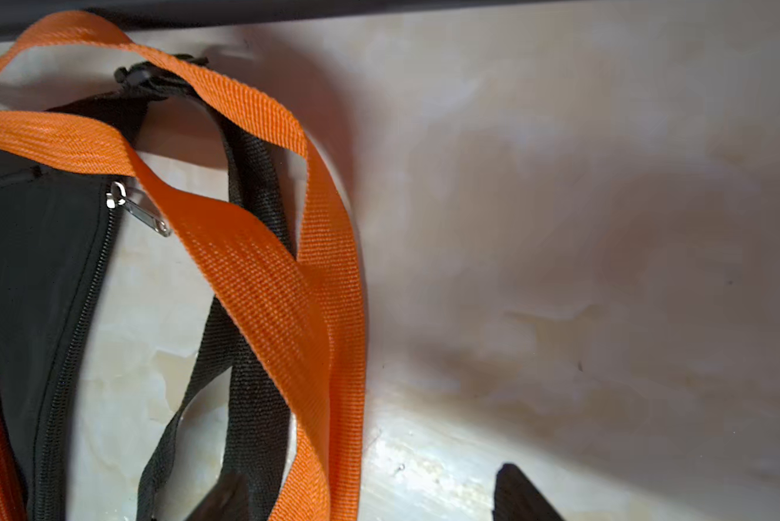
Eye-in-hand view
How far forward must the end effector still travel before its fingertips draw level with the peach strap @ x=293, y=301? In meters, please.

approximately 0.040 meters

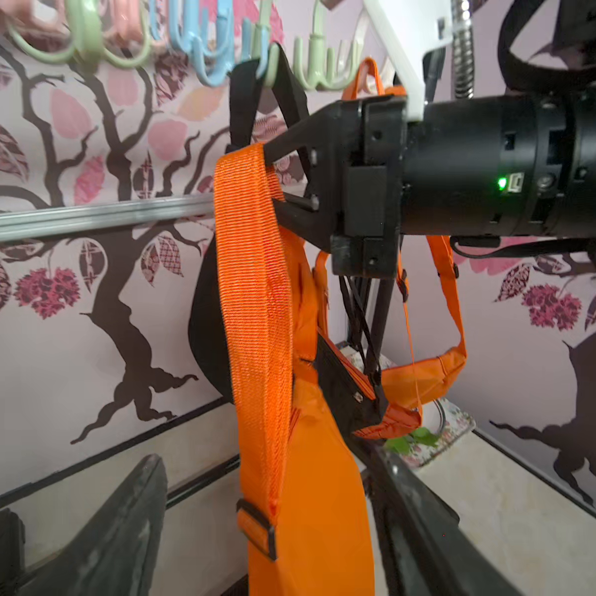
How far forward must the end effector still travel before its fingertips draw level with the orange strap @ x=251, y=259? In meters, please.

approximately 0.101 meters

